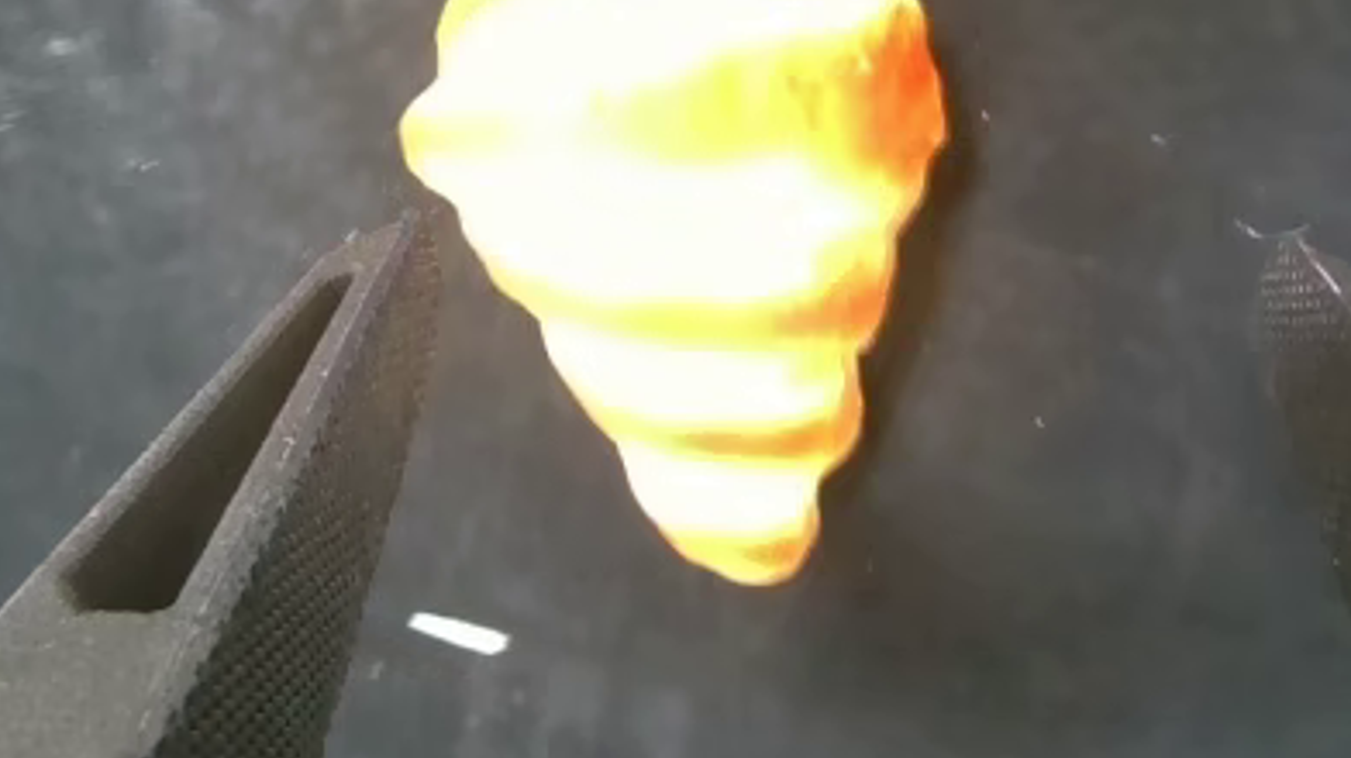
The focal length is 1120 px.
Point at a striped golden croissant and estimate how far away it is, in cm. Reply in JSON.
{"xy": [673, 132], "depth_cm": 15.5}
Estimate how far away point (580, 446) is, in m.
0.23
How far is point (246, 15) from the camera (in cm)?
20.3
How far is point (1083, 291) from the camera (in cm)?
20.2
